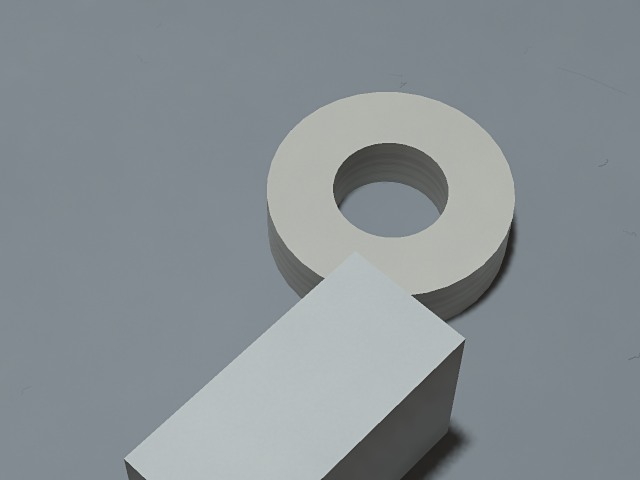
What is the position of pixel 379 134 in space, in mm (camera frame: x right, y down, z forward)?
(17, -30, 423)

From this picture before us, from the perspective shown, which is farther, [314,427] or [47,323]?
[47,323]

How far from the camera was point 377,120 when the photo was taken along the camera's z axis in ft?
1.398

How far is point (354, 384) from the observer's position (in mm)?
345

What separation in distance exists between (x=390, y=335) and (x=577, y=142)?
123 millimetres

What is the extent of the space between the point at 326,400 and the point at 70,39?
0.580ft

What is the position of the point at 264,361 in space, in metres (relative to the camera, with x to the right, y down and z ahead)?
(-0.013, 0.028, 0.348)

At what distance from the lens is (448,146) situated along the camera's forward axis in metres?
0.421

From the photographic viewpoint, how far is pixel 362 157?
425 mm

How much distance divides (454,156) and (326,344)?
0.092 meters

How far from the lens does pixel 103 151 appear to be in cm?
44.3

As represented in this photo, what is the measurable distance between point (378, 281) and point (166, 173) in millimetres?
103

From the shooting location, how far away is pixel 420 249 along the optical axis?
0.403 m

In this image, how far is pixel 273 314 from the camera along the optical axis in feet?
1.355

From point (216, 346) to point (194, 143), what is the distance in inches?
2.73

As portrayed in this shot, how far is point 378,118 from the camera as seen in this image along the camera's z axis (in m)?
0.427

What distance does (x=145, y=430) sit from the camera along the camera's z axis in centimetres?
39.3

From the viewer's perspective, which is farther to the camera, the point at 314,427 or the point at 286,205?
the point at 286,205

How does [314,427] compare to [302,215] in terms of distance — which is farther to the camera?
[302,215]

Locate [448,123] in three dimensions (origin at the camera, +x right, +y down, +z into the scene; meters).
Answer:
(0.037, -0.033, 0.426)
